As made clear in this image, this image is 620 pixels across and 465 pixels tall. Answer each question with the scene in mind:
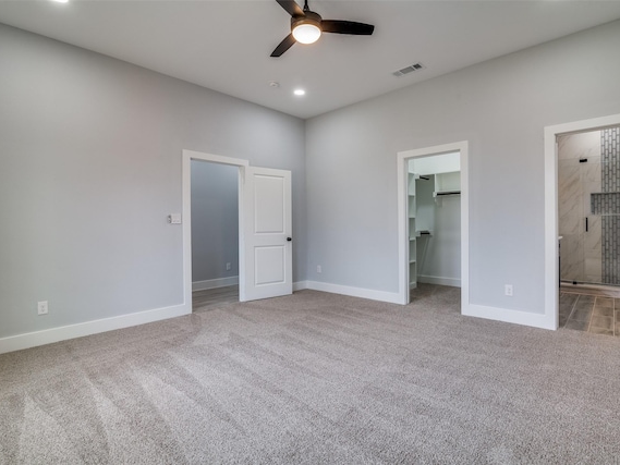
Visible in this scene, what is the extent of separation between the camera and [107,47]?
11.1ft

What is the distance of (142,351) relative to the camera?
295 cm

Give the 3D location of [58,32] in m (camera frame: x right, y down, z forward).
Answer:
(-2.41, -1.92, 3.12)

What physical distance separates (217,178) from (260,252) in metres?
2.16

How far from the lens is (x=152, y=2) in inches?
107

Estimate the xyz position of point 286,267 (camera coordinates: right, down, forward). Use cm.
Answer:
(-39, 57, 524)

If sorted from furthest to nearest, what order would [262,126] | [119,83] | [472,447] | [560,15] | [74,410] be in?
[262,126]
[119,83]
[560,15]
[74,410]
[472,447]

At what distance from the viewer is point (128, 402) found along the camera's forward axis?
208 cm

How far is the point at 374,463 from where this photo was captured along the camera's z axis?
1.50 m

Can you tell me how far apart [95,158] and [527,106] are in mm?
4697

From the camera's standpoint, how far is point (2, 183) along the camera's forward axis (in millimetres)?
2976

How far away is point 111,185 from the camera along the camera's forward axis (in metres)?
3.58

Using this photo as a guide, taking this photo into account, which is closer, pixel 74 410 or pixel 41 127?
pixel 74 410

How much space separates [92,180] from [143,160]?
1.89ft

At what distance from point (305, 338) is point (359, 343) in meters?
0.54

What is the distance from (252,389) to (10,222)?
2.76m

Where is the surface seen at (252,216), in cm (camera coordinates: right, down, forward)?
(-87, -25, 486)

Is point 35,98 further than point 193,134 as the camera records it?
No

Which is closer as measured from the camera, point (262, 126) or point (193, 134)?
point (193, 134)

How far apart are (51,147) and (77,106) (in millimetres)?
513

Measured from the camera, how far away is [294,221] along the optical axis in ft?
18.4

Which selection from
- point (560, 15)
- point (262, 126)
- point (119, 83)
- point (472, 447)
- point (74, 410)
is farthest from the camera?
point (262, 126)

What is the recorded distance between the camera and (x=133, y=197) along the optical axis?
3.73 meters
